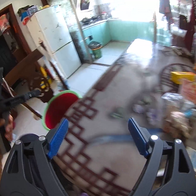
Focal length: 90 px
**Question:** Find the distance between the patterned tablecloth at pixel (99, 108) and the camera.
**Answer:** The camera is 29.9 centimetres from the patterned tablecloth at pixel (99, 108).

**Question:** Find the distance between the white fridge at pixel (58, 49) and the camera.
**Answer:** The camera is 136.4 centimetres from the white fridge at pixel (58, 49).

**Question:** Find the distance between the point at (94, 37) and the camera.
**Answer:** The camera is 197.7 centimetres from the point at (94, 37).

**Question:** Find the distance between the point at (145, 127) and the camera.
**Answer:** The camera is 22.5 centimetres from the point at (145, 127).

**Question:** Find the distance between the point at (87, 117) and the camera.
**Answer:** The camera is 29.0 centimetres from the point at (87, 117).

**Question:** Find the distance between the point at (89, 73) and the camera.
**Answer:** The camera is 171.9 centimetres from the point at (89, 73).

